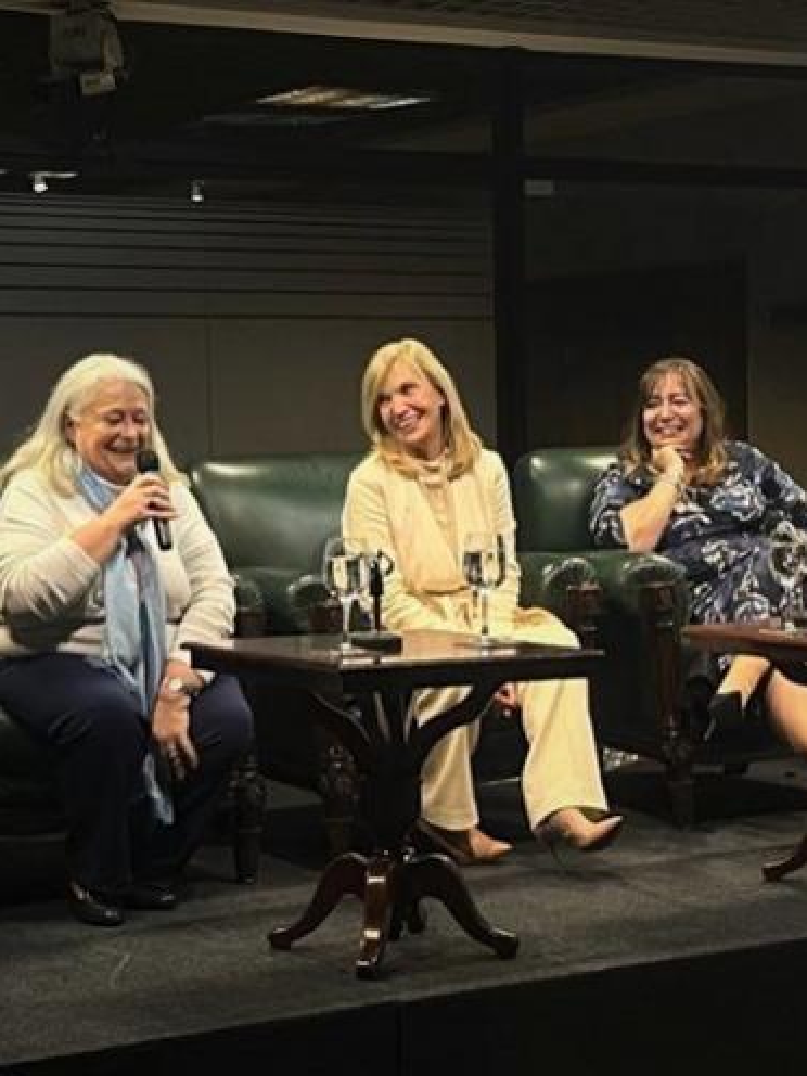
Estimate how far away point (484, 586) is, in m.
4.48
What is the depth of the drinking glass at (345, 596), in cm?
437.5
